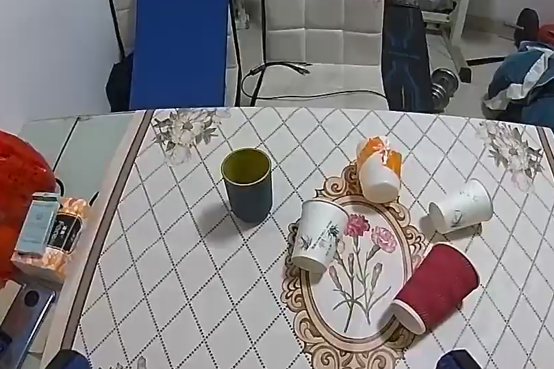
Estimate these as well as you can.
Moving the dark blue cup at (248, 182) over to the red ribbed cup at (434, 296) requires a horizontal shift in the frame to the right.
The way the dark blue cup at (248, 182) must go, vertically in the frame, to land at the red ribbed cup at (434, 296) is down.
